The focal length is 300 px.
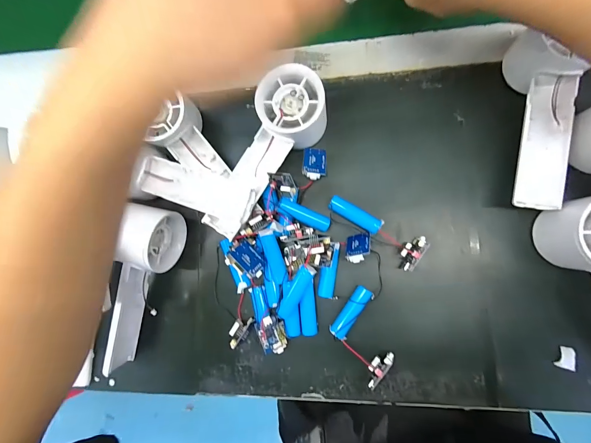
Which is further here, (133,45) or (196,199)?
(196,199)

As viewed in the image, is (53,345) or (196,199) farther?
(196,199)

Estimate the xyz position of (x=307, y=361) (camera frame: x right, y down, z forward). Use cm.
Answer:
(1.1, 13.2, 28.0)

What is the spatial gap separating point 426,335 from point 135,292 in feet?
0.898

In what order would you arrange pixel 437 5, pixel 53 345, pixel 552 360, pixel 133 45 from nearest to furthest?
1. pixel 133 45
2. pixel 53 345
3. pixel 437 5
4. pixel 552 360

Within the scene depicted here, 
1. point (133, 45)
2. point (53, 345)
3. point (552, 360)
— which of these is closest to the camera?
point (133, 45)

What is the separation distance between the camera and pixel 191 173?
269 mm

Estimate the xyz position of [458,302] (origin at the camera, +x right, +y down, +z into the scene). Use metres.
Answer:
(0.145, 0.072, 0.265)

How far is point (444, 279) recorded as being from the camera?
0.267 m

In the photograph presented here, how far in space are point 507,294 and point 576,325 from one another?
0.184ft

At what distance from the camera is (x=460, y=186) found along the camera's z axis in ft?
0.879

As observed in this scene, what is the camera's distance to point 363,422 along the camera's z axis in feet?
0.980

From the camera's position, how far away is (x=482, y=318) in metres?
0.263

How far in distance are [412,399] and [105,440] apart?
0.241 metres

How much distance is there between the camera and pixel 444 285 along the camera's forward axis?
26.7 cm

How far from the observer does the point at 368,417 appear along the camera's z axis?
30.6 cm

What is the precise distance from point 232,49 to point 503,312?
0.956 ft

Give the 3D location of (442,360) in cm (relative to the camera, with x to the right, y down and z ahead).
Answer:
(12.9, 12.2, 26.1)

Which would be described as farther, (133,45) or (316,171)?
(316,171)

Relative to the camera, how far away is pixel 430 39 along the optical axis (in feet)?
0.917

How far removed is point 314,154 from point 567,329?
10.40 inches

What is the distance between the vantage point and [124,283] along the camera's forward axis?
0.276m

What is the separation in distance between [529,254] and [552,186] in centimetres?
6.1
